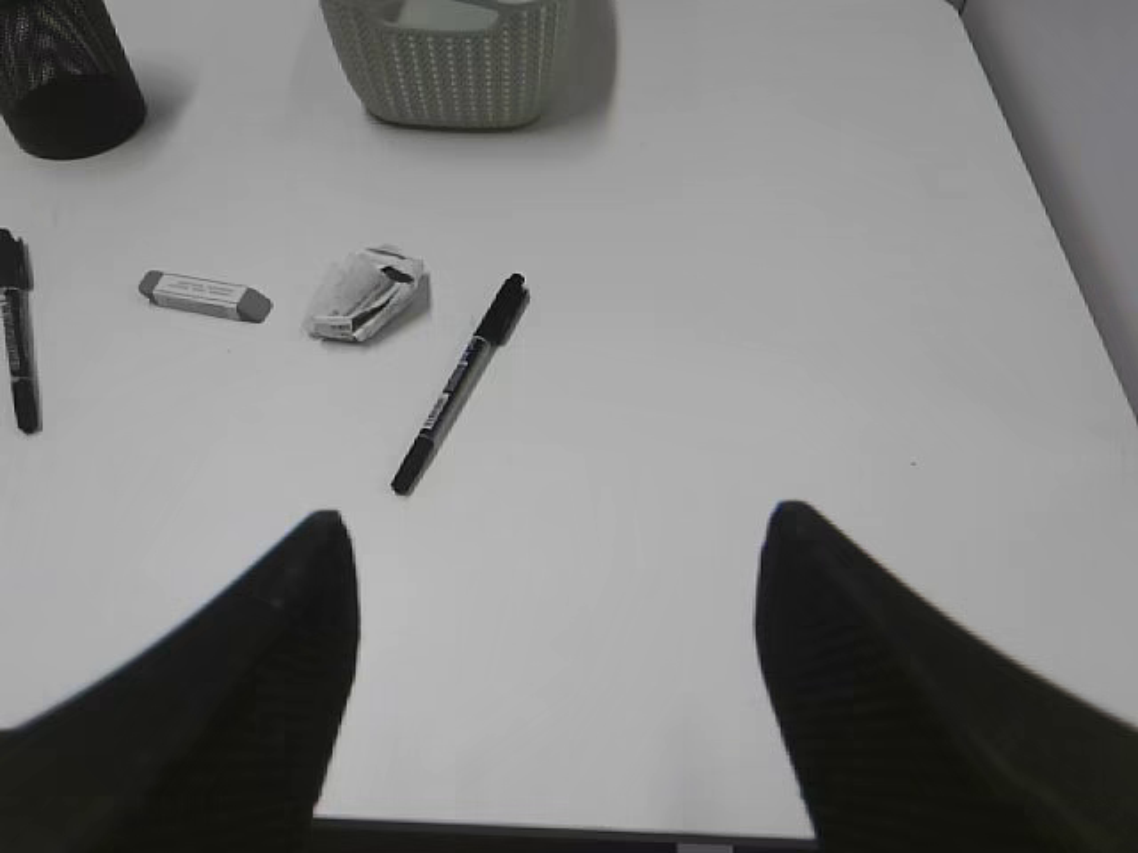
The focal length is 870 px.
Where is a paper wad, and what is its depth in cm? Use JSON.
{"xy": [365, 294], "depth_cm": 43.8}
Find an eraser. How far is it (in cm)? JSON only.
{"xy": [205, 295], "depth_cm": 44.8}
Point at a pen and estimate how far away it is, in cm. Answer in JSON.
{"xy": [459, 381], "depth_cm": 41.9}
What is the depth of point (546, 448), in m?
0.407
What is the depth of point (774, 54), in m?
0.603
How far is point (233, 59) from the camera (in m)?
0.587
